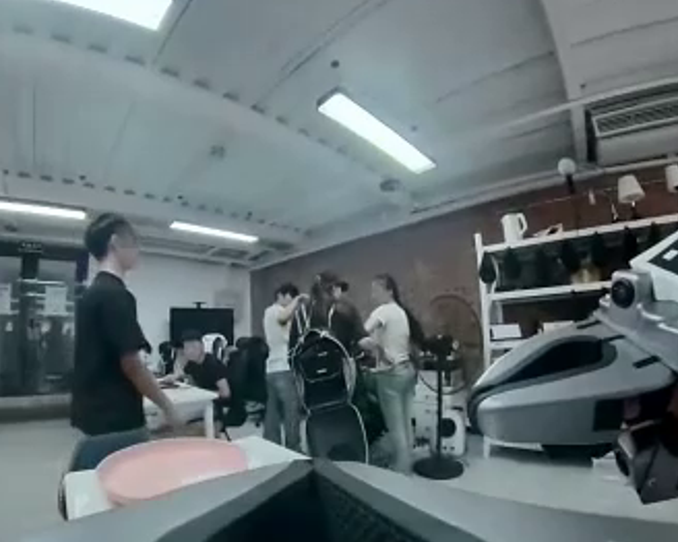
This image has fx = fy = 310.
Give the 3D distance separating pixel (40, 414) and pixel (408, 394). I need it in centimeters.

523 centimeters

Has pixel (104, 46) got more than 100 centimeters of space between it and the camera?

Yes

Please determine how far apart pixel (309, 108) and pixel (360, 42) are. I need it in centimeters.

73 centimeters

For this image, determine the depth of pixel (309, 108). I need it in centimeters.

239 centimeters

